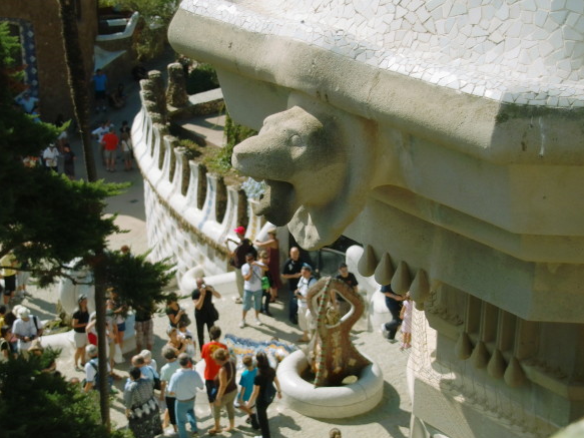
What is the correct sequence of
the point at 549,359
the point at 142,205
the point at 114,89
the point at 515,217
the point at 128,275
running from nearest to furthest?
the point at 515,217, the point at 549,359, the point at 128,275, the point at 142,205, the point at 114,89

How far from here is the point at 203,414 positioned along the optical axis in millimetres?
10714

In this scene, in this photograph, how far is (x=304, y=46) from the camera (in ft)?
13.2

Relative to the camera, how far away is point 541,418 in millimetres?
4655

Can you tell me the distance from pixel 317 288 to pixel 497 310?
17.8 ft

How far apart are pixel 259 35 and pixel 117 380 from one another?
8.28 m

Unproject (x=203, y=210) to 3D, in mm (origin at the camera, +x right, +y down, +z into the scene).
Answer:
(-1454, -132, 16208)

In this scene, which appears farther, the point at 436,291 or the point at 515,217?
the point at 436,291

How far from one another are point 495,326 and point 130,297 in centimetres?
366

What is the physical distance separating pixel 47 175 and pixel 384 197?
3374 millimetres

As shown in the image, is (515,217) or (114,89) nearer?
(515,217)

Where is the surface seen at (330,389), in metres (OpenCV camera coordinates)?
(0.39, 1.75, 10.08)

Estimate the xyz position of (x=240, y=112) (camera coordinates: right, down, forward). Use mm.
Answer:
(-262, -544, 5033)

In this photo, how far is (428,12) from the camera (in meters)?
3.90

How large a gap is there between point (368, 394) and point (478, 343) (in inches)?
213

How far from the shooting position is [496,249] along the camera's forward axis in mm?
3948

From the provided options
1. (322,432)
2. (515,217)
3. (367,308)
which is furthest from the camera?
(367,308)

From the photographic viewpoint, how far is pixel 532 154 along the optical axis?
320 centimetres

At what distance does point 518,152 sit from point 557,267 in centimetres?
80

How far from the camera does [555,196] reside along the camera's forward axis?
3376 millimetres

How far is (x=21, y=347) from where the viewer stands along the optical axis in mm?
11868

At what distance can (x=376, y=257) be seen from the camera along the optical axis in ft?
15.7

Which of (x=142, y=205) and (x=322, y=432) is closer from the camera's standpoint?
(x=322, y=432)
